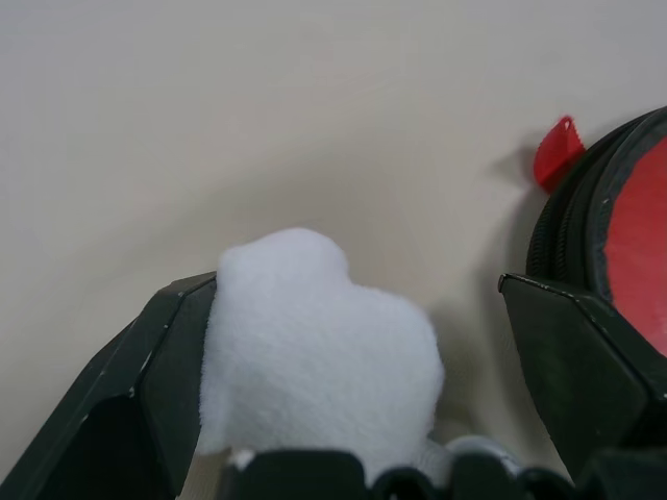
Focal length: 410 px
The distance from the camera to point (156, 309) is 3 inches.
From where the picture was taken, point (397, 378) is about 3 inches away.
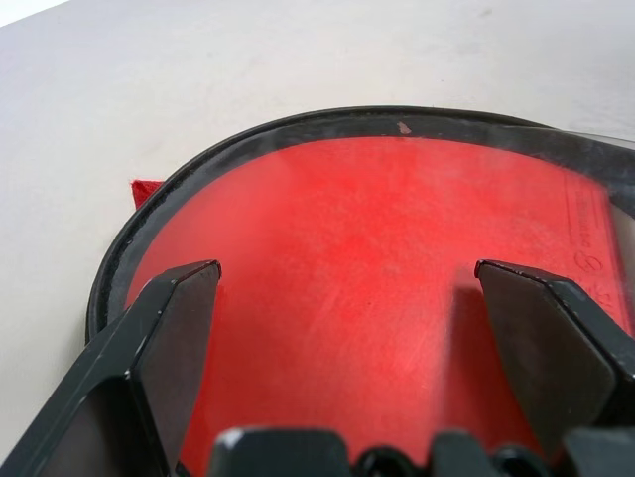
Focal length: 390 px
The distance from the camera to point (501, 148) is 6 inches.
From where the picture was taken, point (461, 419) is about 3 inches away.
